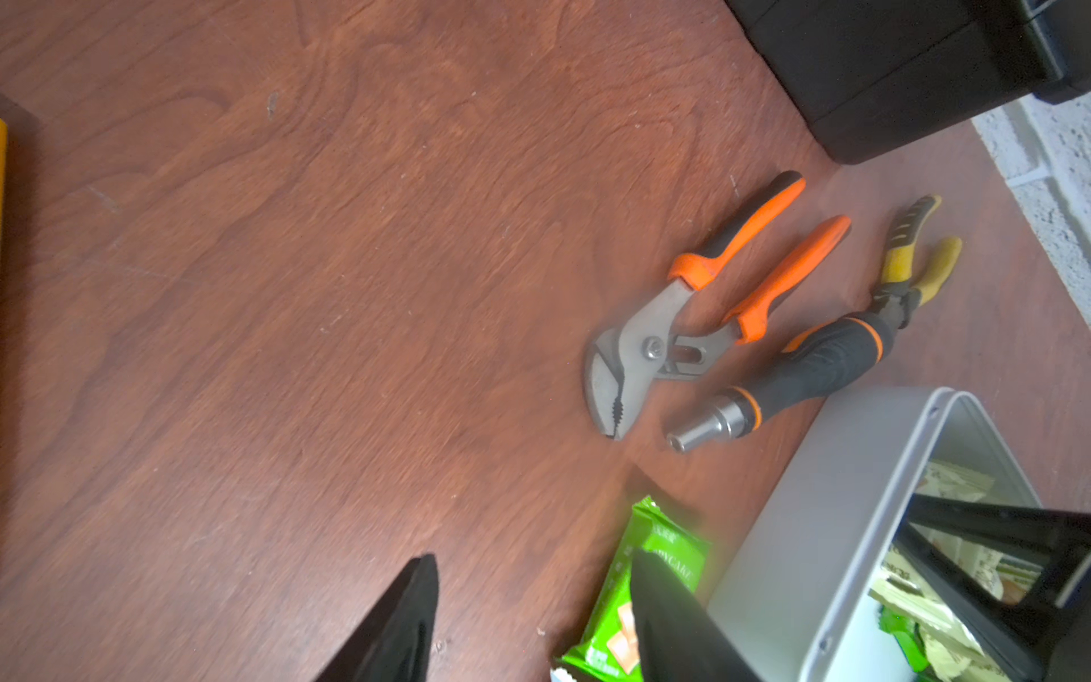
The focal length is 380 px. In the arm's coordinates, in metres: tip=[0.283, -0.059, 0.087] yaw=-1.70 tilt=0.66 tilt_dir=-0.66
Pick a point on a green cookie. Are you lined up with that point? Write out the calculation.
Green cookie: at (674, 540)
Going straight down, the gripper lands at: (475, 489)
Gap right in the picture ≈ 0.090 m
Gap up in the picture ≈ -0.027 m
Picture right, in the arm's axes = (cos(yaw), sin(yaw)) = (cos(-1.70), sin(-1.70)) = (-0.129, -0.992)
Picture up, in the arm's axes = (-sin(yaw), cos(yaw)) = (0.992, -0.129)
Move = gap right · picture right + gap up · picture up = 0.090 · (-0.129, -0.992) + (-0.027) · (0.992, -0.129) = (-0.038, -0.086) m
Goal = tip + move = (0.283, -0.059) + (-0.038, -0.086) = (0.245, -0.145) m
Length of the move = √((-0.038)² + (-0.086)²) = 0.094 m
Lined up (within 0.02 m)? 0.094 ≥ 0.02, so no
